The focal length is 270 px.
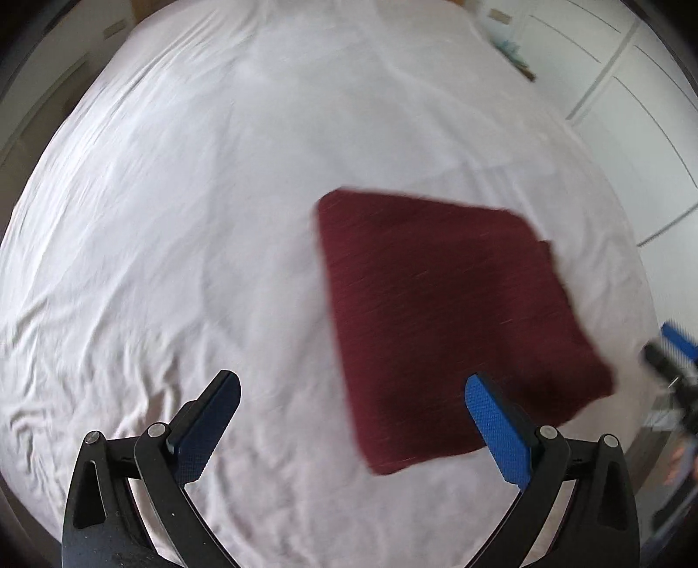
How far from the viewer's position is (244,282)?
25.8cm

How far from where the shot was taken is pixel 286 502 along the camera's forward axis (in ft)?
0.657

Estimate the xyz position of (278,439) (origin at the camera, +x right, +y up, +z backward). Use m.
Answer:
(-0.068, -0.136, -0.220)

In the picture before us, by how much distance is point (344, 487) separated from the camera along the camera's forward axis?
20.8cm

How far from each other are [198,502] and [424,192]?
0.436 m

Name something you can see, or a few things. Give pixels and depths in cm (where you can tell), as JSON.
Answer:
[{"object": "white bed sheet", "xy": [196, 218], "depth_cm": 26.4}, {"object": "dark maroon folded garment", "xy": [453, 323]}]

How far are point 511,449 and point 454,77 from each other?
0.697m

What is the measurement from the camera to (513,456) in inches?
2.50

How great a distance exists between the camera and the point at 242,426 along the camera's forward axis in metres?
0.222

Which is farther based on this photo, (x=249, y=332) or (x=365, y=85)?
(x=365, y=85)

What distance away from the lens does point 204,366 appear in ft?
0.772

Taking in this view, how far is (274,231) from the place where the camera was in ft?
0.891

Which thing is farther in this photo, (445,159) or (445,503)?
(445,159)

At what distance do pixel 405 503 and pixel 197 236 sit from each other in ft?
1.167

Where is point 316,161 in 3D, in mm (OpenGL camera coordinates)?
(-42, 161, -296)

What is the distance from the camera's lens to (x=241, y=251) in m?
0.265

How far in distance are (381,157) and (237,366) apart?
0.295 meters
